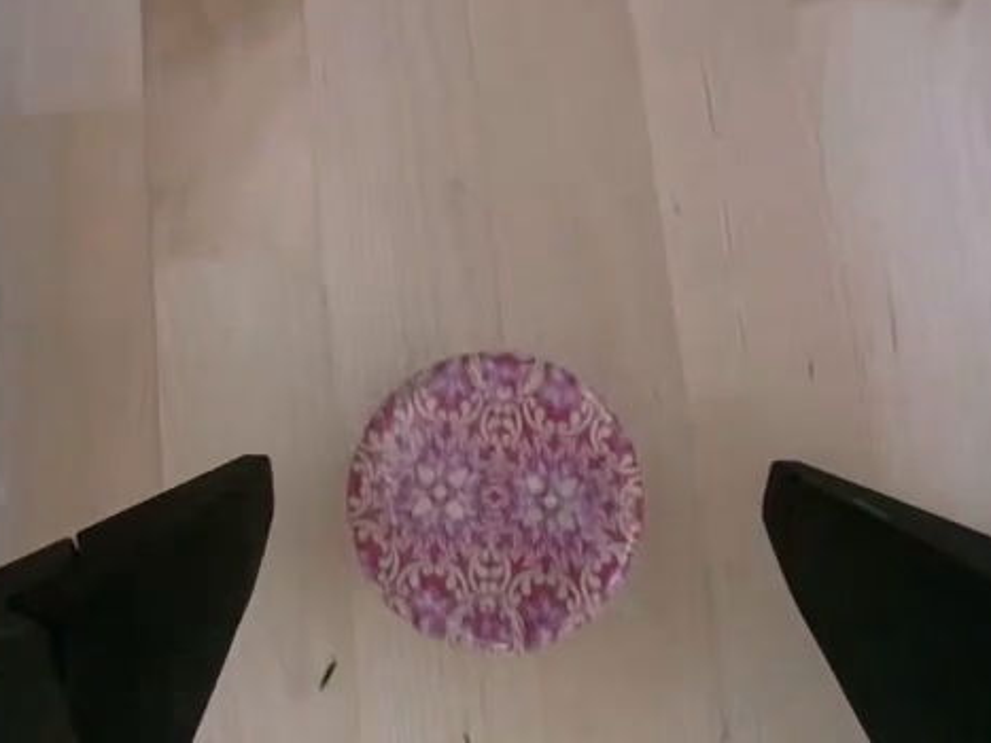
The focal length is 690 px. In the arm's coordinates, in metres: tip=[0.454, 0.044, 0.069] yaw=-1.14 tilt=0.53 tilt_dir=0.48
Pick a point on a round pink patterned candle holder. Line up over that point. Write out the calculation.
Round pink patterned candle holder: at (495, 485)
Where the gripper would land: (505, 488)
Gap right in the image ≈ -0.002 m
Gap up in the image ≈ 0.001 m
Image right, in the arm's axes = (cos(yaw), sin(yaw)) = (cos(-1.14), sin(-1.14)) = (0.418, -0.909)
Image up, in the arm's axes = (-sin(yaw), cos(yaw)) = (0.909, 0.418)
Move = gap right · image right + gap up · image up = -0.002 · (0.418, -0.909) + 0.001 · (0.909, 0.418) = (0.000, 0.002) m
Goal = tip + move = (0.454, 0.044) + (0.000, 0.002) = (0.454, 0.046) m
Distance to move = √(0.000² + 0.002²) = 0.002 m
Lined up before the move (within 0.02 m)? 0.002 < 0.02, so yes
